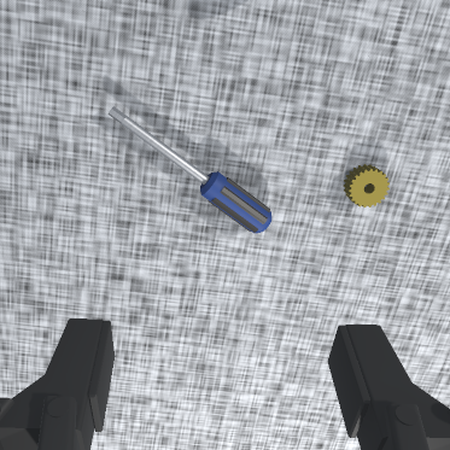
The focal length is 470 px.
Between the gear and point (282,426), the end-of-arm tool is nearest to the gear.
Along the tool axis, point (404,358) sits beyond the tool tip by 16 cm.
The straight-line distance between the gripper tips and point (323,360) is 29 cm.
For alignment with point (404,358), the direction of travel is right.
The gap from the gripper tips to the screwdriver is around 19 cm.
